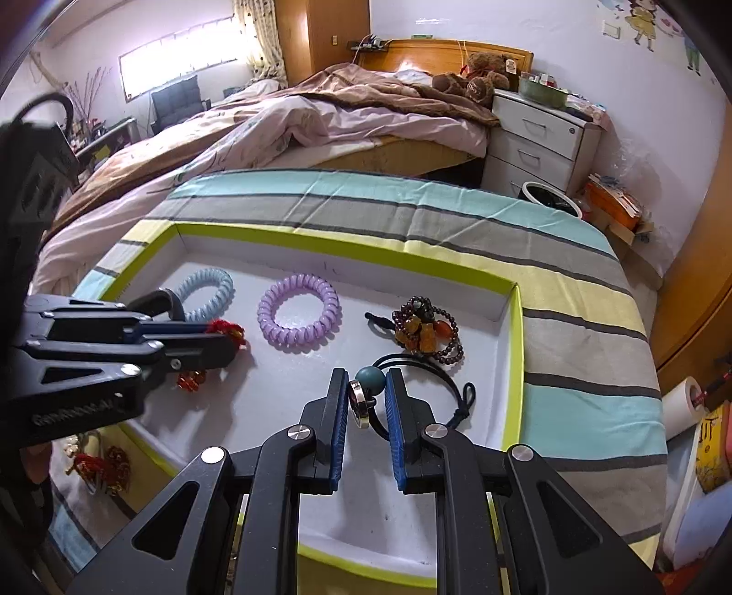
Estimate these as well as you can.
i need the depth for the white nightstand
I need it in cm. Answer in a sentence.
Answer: In this image, the depth of the white nightstand is roughly 77 centimetres.
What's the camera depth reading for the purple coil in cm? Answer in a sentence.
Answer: The camera's distance to the purple coil comes out to 16 centimetres.
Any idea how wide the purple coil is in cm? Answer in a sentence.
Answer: The physical width of the purple coil comes out to 5 centimetres.
